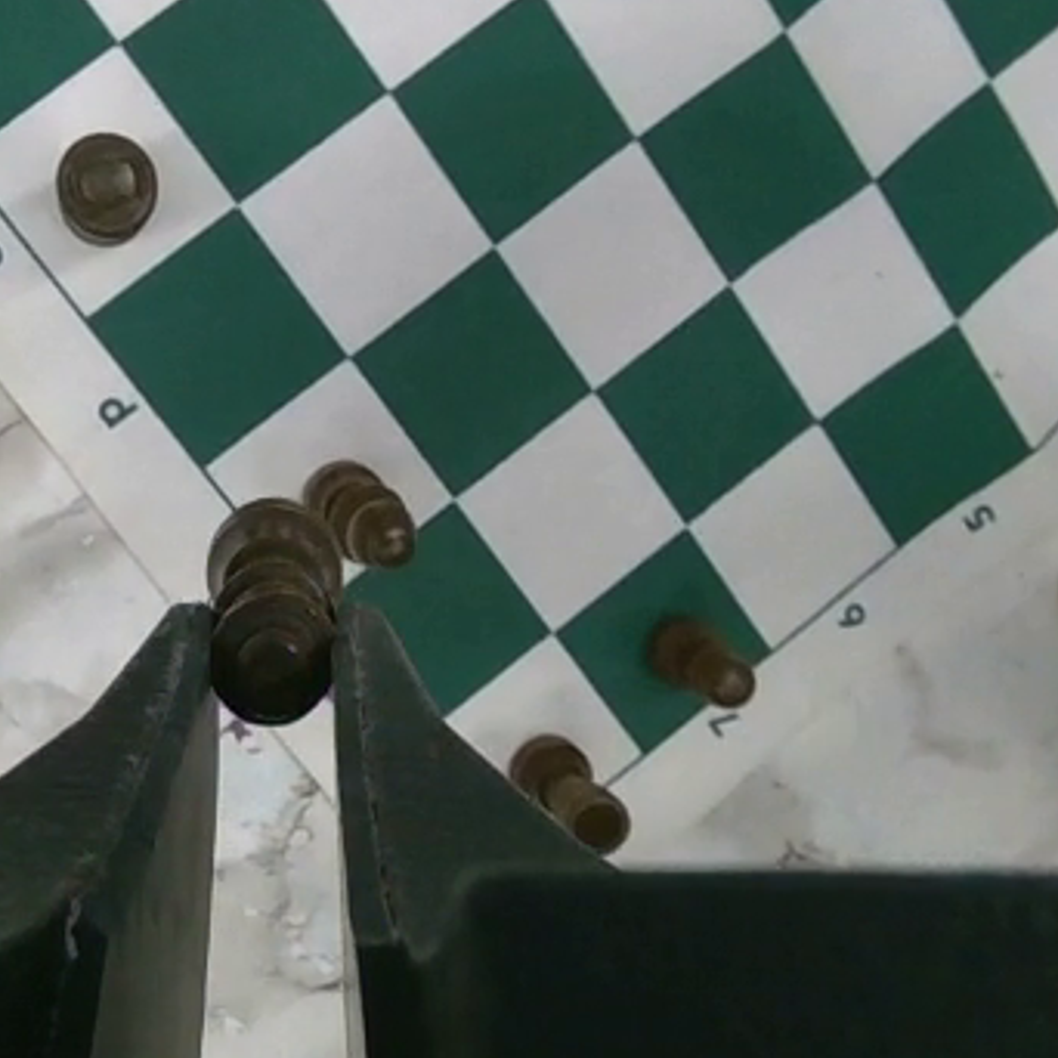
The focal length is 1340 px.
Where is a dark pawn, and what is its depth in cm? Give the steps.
Location: (270, 570)
Edge pixels: (218, 612), (332, 612)
Size in the image = 332 - 218 = 114 px
Real size ≈ 1.2 cm
Depth = focal length · real size / size in the image = 1340 · 1.2 / 114 = 14.1 cm
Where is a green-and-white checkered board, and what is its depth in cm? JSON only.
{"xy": [626, 29], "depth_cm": 26.9}
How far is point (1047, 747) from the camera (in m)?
0.32
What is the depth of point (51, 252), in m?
0.25
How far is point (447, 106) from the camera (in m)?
0.27
